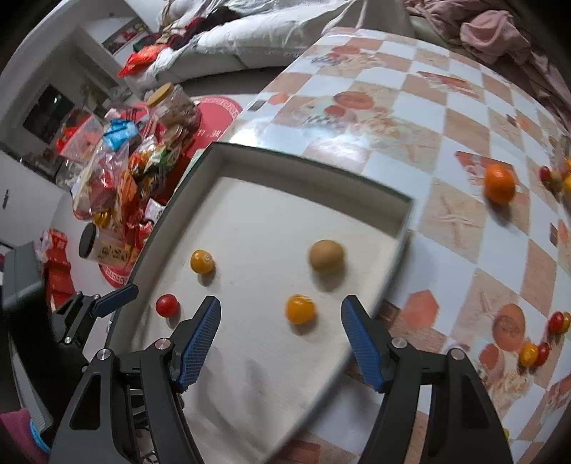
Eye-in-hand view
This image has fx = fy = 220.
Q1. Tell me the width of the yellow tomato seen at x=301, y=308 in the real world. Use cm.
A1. Something like 2.3cm.

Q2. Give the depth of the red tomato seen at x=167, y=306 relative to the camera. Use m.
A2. 0.182m, roughly.

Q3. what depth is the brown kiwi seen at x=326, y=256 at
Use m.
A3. About 0.149m from the camera.

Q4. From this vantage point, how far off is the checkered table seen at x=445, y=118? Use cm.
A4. It's roughly 17.3cm from the lens.

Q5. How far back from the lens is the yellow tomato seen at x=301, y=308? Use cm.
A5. The yellow tomato seen at x=301, y=308 sits about 15.0cm away.

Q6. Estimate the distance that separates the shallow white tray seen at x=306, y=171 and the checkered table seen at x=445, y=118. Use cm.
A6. I'd say 19.6cm.

